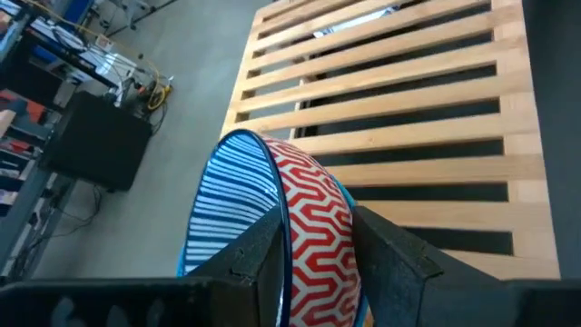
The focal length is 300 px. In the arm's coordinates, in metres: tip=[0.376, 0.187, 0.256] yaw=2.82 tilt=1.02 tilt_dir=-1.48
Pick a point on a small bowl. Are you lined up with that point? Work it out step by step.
Small bowl: pixel (309, 218)
Spot straight below the gripper: (320, 217)
Offset right in the image ≈ 0.003 m
Offset up in the image ≈ -0.005 m
Image right, in the arm's axes = (cos(yaw), sin(yaw)) = (cos(2.82), sin(2.82)) = (-0.949, 0.316)
Image up, in the arm's axes = (-sin(yaw), cos(yaw)) = (-0.316, -0.949)
Move = offset right × image right + offset up × image up = 0.003 × (-0.949, 0.316) + (-0.005) × (-0.316, -0.949) = (-0.001, 0.006) m
Target = tip + move = (0.376, 0.187) + (-0.001, 0.006) = (0.375, 0.193) m
Distance to move = √((-0.001)² + 0.006²) = 0.006 m
Lined up (within 0.02 m)? 0.006 < 0.02, so yes
